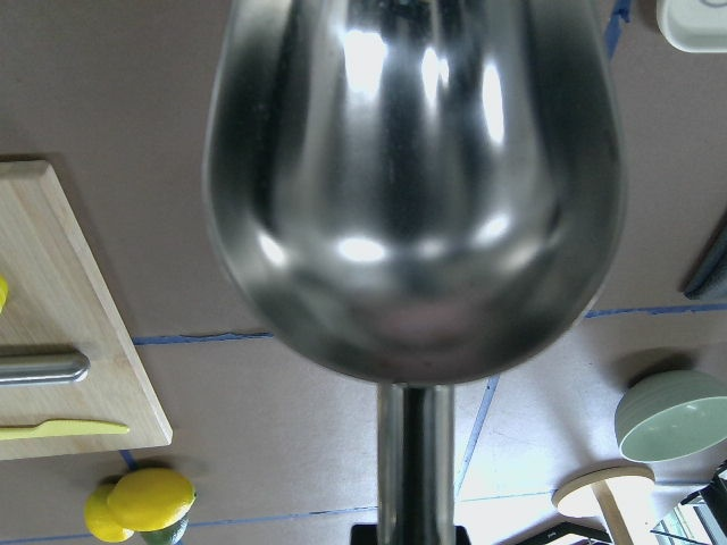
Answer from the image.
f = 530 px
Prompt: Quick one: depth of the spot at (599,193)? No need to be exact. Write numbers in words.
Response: Fourteen centimetres.

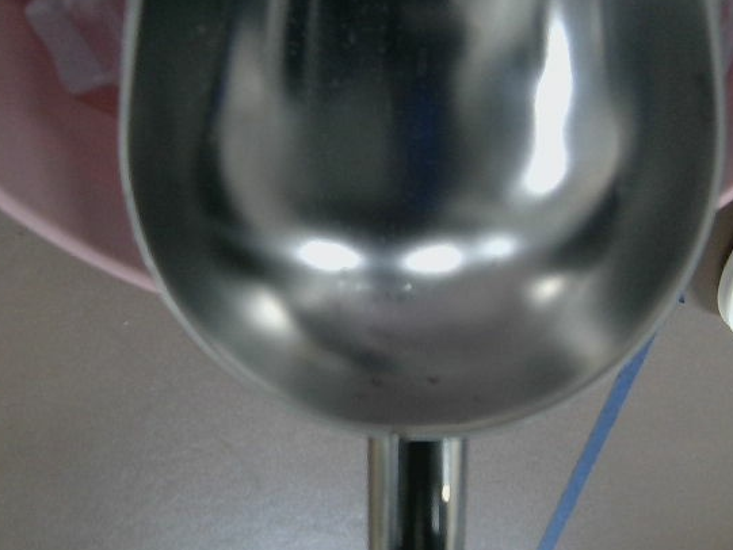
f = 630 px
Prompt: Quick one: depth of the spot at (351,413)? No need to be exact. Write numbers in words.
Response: Ten centimetres.

